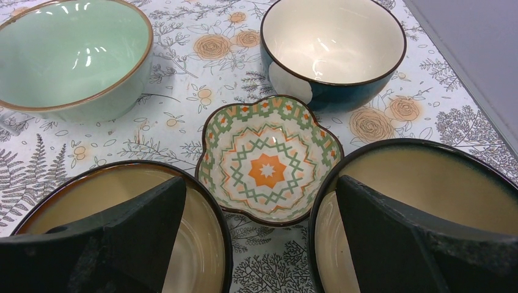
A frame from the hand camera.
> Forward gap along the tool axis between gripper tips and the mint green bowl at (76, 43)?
13.4 cm
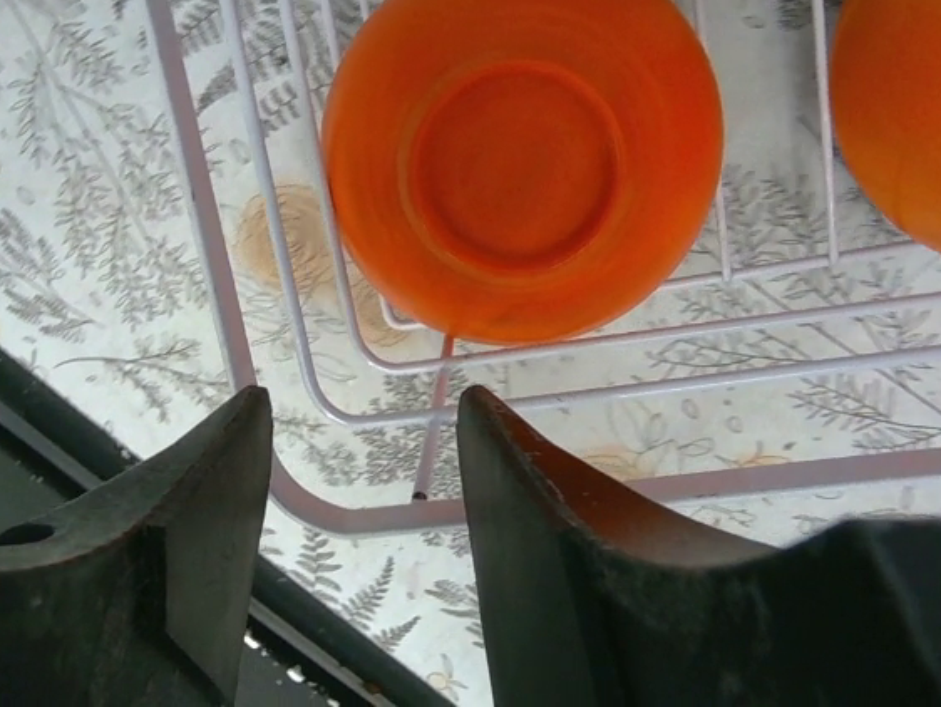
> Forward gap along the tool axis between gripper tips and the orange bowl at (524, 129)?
5.1 cm
